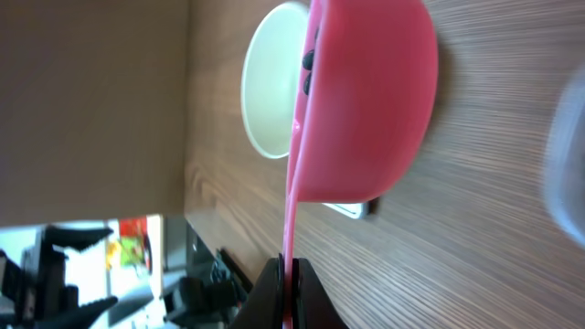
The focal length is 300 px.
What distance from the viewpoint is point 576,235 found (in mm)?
150

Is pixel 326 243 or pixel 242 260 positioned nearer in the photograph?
pixel 326 243

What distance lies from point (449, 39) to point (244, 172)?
47.3 centimetres

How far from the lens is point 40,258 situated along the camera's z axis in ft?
1.222

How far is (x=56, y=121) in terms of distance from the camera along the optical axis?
843 mm

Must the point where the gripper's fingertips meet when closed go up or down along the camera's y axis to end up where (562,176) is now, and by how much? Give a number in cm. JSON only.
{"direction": "up", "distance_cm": 2.8}

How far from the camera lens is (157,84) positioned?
3.166ft

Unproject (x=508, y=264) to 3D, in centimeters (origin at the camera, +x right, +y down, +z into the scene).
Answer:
(17.9, 8.2, 23.9)

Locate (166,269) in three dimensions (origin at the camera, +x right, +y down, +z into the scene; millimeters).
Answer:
(-964, 828, 2319)

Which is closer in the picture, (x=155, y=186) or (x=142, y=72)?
(x=142, y=72)

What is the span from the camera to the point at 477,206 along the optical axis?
10.12 inches

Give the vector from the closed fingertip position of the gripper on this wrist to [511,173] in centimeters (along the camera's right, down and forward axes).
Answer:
(17.8, -2.7, 14.0)

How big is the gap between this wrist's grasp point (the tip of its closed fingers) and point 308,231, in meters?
0.379

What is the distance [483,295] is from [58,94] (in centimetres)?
105.3

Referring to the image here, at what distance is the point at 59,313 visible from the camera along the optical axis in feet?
1.216

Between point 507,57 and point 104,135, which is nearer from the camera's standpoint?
point 507,57

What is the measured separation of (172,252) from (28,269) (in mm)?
2142

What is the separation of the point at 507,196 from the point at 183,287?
55.9 centimetres

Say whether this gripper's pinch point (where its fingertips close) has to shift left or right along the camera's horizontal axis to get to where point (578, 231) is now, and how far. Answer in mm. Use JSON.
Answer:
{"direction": "right", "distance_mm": 148}

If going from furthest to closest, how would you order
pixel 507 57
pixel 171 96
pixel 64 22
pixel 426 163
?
pixel 171 96
pixel 64 22
pixel 426 163
pixel 507 57

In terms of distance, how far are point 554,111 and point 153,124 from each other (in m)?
1.011

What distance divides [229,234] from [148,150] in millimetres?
470

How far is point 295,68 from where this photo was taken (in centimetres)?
39.9

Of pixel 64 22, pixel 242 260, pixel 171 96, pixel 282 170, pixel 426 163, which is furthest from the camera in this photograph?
pixel 171 96

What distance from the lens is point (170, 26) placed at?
3.101 feet

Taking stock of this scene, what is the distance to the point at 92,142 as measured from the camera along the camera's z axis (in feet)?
2.966

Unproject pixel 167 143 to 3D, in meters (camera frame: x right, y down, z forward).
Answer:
(-0.422, -0.072, 1.025)
